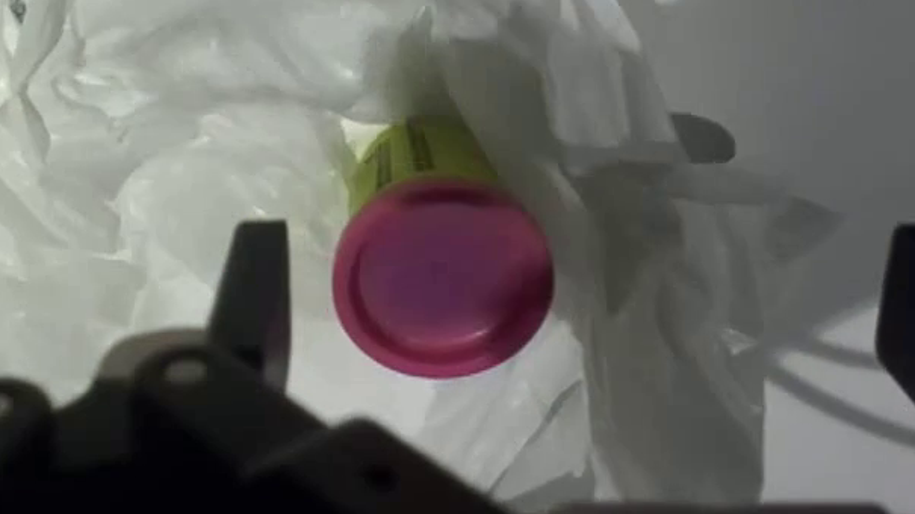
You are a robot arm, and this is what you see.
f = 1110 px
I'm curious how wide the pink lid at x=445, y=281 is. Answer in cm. 4.9
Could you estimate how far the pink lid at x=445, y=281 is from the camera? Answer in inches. 10.0
